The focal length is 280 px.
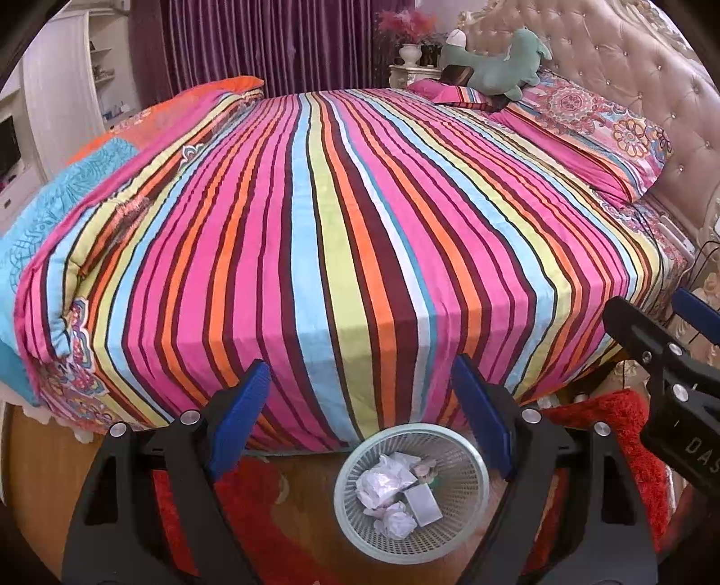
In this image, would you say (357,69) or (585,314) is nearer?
(585,314)

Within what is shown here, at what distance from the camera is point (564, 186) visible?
460mm

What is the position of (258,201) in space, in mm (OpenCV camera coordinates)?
(-159, -141, 399)

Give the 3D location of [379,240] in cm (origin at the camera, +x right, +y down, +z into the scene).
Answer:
(2.4, -6.1, 32.6)

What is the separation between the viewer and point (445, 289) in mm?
283

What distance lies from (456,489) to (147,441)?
0.545 meters

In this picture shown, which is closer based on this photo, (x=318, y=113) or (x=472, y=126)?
(x=472, y=126)

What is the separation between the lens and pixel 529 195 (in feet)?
1.382

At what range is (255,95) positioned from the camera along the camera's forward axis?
1.183 meters

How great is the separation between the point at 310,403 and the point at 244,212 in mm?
291

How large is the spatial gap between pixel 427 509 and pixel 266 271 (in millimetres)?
493

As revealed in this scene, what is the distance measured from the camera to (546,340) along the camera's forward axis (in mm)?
318

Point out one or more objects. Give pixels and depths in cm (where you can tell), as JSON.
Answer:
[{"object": "wooden floor", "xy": [40, 472]}, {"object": "pale mesh basket", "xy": [473, 455]}, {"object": "striped bedspread", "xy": [351, 234], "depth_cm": 33.5}]

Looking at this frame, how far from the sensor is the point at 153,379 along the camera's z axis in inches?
10.15

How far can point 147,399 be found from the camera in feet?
0.916

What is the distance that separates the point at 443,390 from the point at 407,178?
33.8 cm

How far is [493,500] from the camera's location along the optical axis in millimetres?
471

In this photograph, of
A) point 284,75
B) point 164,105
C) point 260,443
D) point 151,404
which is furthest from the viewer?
point 284,75
